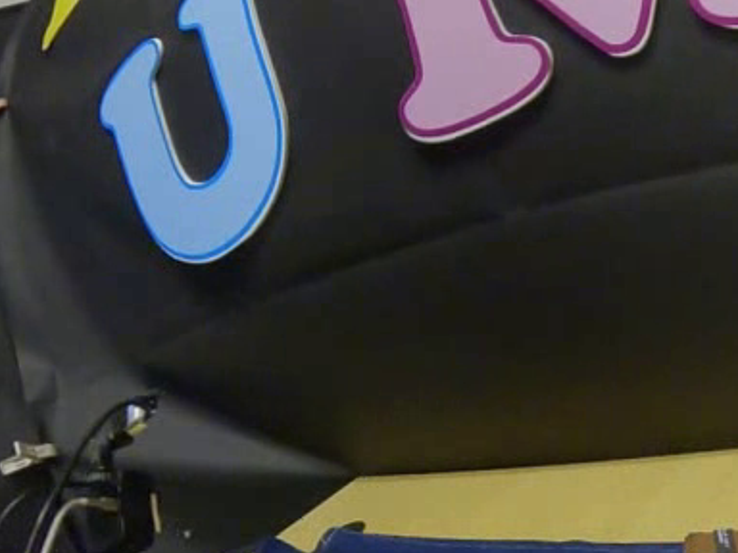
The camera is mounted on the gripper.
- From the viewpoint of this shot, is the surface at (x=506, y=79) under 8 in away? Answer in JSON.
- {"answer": false}
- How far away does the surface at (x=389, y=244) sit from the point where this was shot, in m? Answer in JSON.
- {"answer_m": 0.509}
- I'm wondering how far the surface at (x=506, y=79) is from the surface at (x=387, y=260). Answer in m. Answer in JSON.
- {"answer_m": 0.194}
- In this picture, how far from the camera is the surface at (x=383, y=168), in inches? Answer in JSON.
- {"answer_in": 19.1}
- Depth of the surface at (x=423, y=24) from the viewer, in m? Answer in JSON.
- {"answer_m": 0.421}
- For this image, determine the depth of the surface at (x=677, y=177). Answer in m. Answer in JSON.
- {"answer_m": 0.341}
